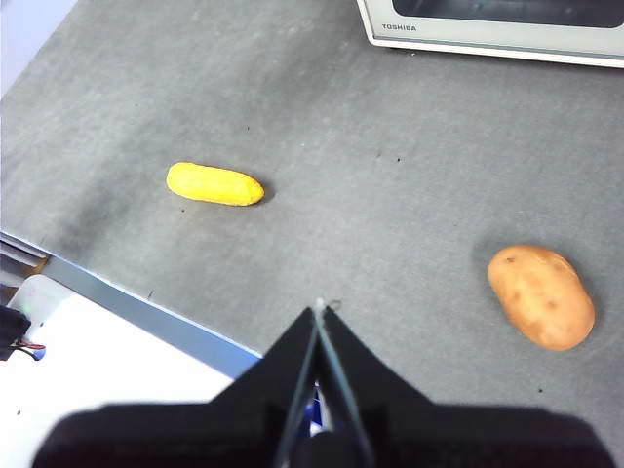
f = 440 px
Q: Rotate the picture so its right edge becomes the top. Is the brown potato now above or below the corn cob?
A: above
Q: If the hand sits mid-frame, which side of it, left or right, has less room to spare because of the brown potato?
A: right
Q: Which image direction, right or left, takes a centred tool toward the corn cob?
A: left
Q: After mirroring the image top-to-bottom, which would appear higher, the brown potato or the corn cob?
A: the brown potato
